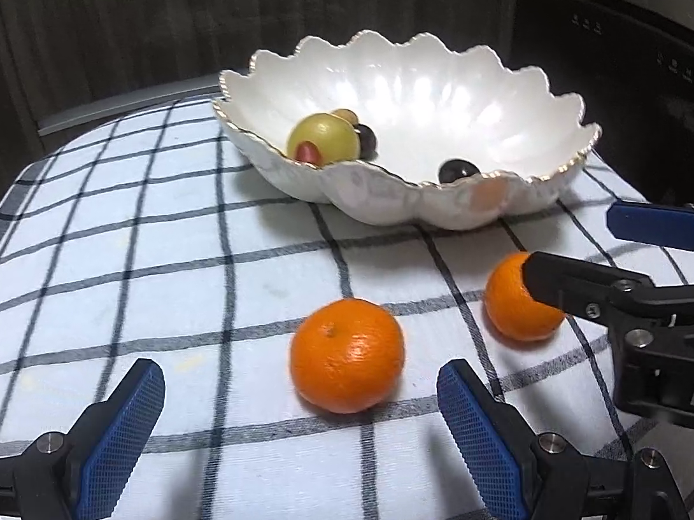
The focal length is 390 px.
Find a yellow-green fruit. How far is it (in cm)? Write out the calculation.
Position in the image: (331, 133)
Endpoints: (293, 130), (360, 147)
Apparent span = √((360 − 293)² + (147 − 130)²) = 69 px
True span ≈ 4.5 cm
Depth = focal length × true span / apparent span = 390 × 4.5 / 69 = 25.4 cm
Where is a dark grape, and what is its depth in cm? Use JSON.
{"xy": [367, 136], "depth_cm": 27.4}
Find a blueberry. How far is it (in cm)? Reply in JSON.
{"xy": [455, 168], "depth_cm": 23.4}
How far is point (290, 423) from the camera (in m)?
0.151
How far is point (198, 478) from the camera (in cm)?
13.3
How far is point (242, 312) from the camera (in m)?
0.197
